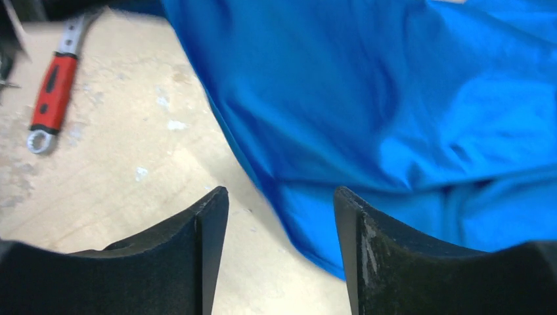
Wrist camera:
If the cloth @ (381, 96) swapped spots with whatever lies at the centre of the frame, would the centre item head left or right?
right
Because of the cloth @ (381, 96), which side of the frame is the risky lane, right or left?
right
